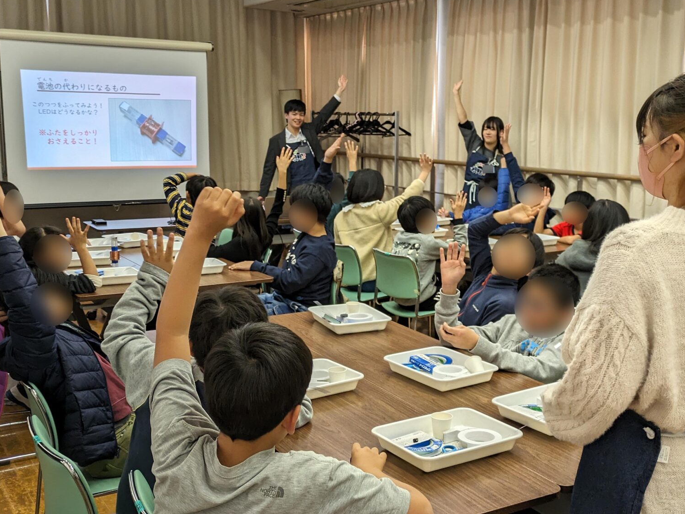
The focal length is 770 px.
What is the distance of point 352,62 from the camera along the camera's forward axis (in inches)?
335

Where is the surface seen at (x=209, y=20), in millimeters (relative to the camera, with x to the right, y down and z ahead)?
(-1480, -2654, 8685)

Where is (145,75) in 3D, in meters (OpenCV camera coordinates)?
(-2.00, -1.87, 8.05)

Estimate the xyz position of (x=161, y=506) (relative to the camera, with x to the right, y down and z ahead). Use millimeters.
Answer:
(-319, 443, 1432)

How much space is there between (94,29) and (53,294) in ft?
21.0

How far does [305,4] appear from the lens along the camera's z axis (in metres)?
8.30

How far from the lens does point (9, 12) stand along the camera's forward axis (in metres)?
7.83

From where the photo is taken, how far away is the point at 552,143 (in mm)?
6079

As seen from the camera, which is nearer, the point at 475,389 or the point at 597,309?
the point at 597,309

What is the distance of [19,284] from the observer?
2336mm

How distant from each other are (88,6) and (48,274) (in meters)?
6.15

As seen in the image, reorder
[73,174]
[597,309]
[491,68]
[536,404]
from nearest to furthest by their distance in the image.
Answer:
[597,309]
[536,404]
[491,68]
[73,174]

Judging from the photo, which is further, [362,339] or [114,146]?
[114,146]

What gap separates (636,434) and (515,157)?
5301 millimetres

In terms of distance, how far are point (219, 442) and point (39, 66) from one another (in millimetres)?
7043

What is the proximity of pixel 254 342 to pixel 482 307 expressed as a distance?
1496 millimetres

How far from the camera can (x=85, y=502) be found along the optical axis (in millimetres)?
1701

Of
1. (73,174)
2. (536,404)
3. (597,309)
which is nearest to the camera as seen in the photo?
(597,309)

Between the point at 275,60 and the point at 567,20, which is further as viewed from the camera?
the point at 275,60

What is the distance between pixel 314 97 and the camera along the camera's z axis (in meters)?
9.39

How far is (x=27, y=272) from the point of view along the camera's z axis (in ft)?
7.81

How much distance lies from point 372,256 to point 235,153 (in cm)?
453

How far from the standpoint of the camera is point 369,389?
2187 millimetres
